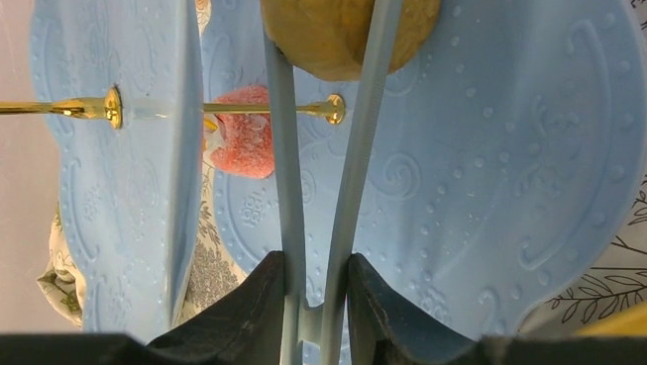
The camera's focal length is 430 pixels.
[request] Say how far the surface at x=429, y=252 is from the surface at x=539, y=17. Report lengths in cm.
[reply] 9.1 centimeters.
[request] What is the depth value of the surface at x=539, y=17, in cm?
[reply] 13.1 centimeters.
[request] Ranking the surface at x=337, y=177 and the surface at x=429, y=252 by distance from the camera, which comes out farther?
[reply] The surface at x=337, y=177.
